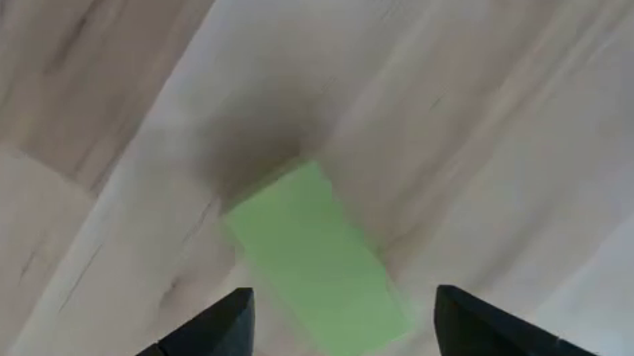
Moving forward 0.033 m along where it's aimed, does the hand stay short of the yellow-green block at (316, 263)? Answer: no
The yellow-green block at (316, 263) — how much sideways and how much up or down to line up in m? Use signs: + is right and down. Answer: [-0.008, -0.003]
